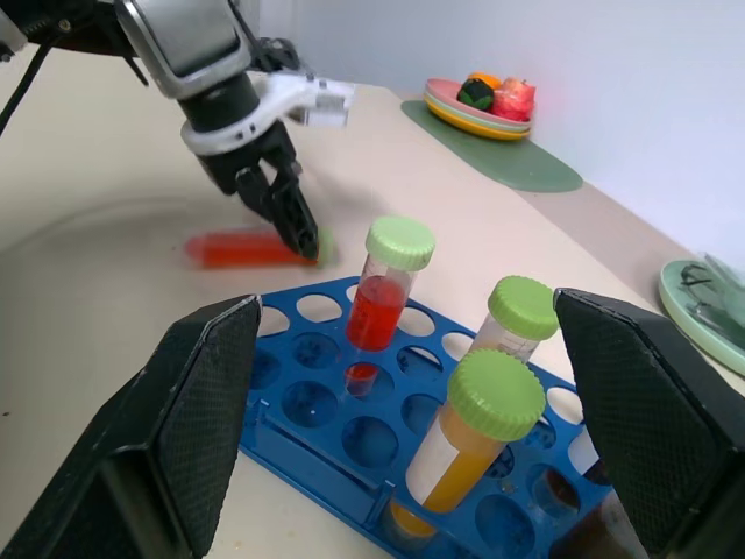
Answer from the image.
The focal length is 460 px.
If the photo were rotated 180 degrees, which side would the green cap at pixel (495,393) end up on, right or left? left
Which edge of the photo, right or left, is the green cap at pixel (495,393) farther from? left
